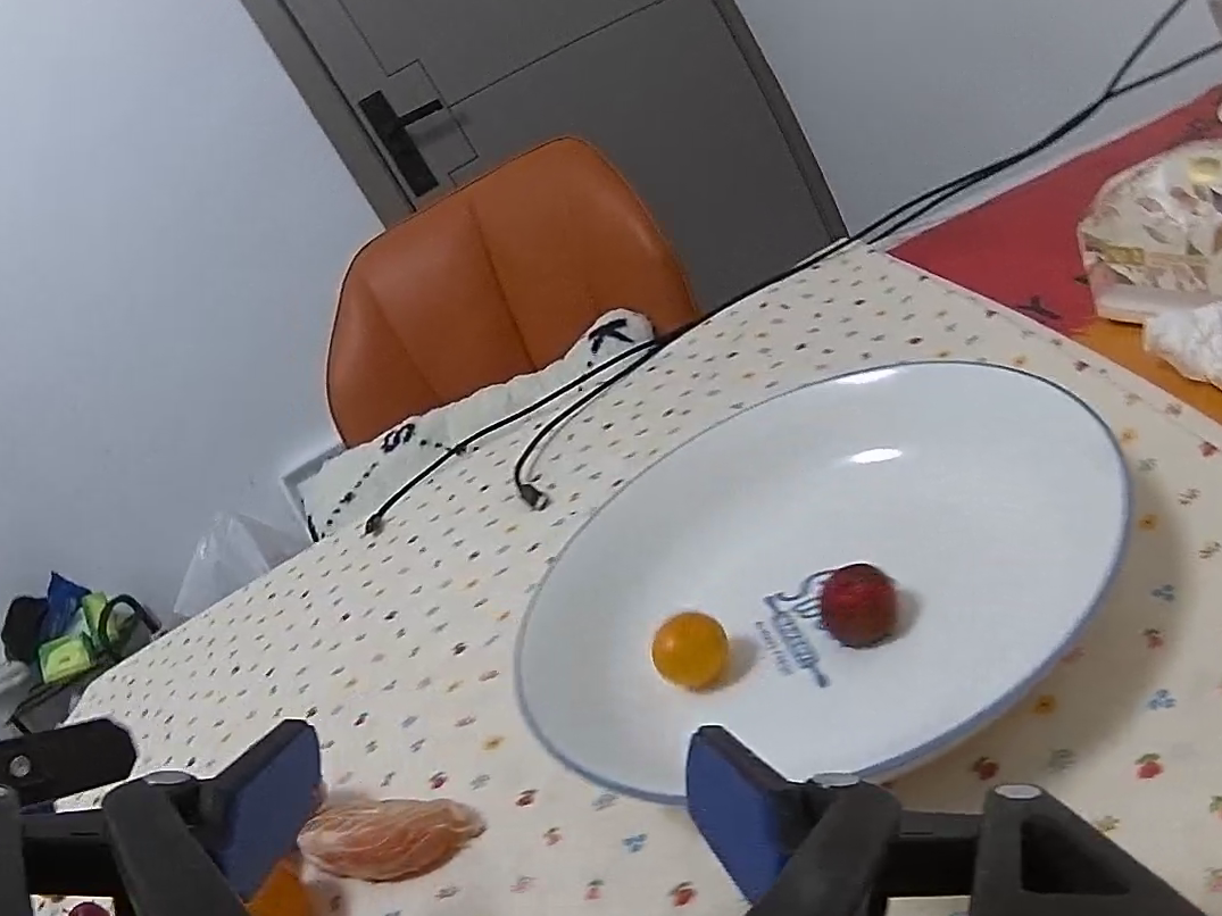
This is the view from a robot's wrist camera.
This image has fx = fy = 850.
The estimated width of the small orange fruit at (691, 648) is 26 millimeters.
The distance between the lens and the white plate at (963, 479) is 266 millimeters.
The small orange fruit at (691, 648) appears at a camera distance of 269 millimeters.
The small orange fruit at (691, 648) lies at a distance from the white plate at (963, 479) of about 115 millimeters.
